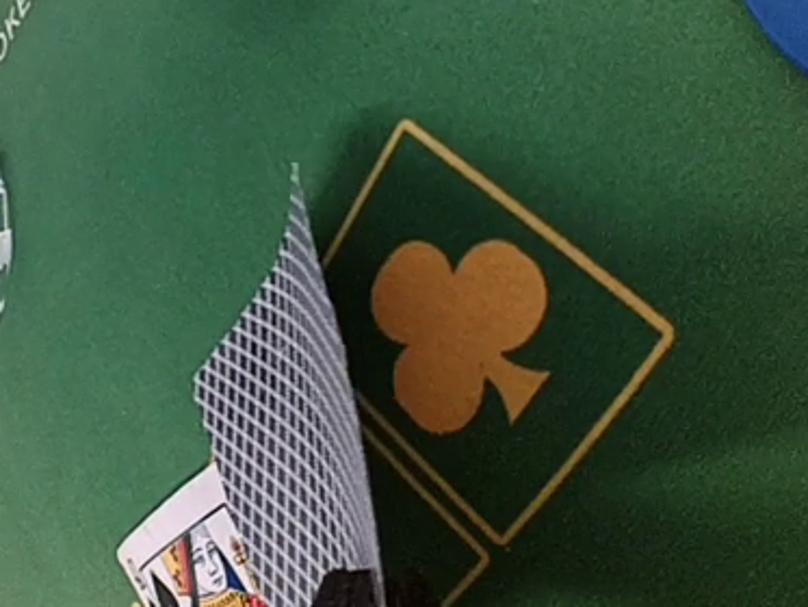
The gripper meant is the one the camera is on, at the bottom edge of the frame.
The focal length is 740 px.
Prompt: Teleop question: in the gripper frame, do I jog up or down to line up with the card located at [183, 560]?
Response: Down

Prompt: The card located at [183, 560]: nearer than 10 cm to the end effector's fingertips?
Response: Yes

